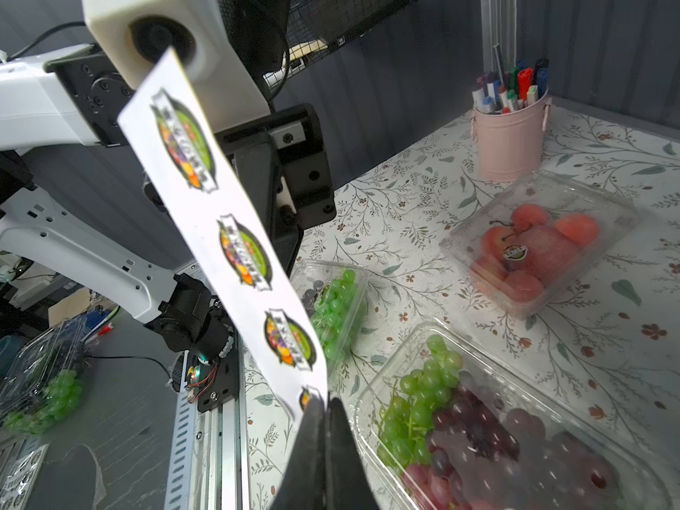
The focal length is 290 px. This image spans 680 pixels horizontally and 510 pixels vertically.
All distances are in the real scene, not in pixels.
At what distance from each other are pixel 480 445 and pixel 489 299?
183 millimetres

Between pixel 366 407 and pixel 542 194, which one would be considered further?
pixel 542 194

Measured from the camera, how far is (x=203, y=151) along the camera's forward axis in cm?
7.1

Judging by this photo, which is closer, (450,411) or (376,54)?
(450,411)

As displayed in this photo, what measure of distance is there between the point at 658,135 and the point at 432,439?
520 mm

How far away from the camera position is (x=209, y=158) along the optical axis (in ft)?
0.232

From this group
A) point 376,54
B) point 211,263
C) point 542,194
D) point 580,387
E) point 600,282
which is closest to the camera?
point 211,263

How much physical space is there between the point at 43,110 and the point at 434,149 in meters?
0.614

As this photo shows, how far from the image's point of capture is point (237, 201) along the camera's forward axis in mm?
72

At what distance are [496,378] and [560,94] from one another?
58.2cm

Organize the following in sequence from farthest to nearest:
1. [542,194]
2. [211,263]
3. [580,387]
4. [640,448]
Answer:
1. [542,194]
2. [580,387]
3. [640,448]
4. [211,263]

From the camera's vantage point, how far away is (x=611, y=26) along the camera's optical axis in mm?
465

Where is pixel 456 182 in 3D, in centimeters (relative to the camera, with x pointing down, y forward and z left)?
(-12.5, 54.3, -21.4)

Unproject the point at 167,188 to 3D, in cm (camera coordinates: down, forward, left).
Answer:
(-1.8, 8.4, 5.2)

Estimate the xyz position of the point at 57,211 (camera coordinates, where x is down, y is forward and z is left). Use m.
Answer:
(-0.048, 0.324, 0.330)

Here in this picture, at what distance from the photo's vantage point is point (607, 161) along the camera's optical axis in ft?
1.456

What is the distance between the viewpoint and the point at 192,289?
439 mm

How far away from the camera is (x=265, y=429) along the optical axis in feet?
1.288

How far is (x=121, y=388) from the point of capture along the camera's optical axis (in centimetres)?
55.1

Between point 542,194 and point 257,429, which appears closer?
point 257,429

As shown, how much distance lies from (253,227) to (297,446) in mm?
53

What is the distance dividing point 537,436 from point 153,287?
449 millimetres

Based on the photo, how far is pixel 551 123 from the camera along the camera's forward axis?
21.18 inches
